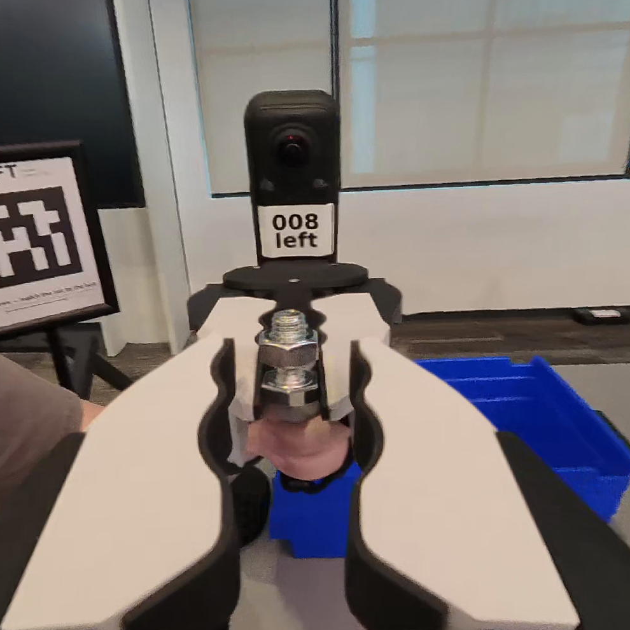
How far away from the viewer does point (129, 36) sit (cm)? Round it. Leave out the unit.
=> 233
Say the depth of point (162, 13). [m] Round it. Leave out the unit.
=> 2.62
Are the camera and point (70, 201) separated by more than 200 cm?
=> nope
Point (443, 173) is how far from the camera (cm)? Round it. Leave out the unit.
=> 293
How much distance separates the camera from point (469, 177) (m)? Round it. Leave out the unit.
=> 2.94
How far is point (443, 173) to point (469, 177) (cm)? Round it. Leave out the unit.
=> 14
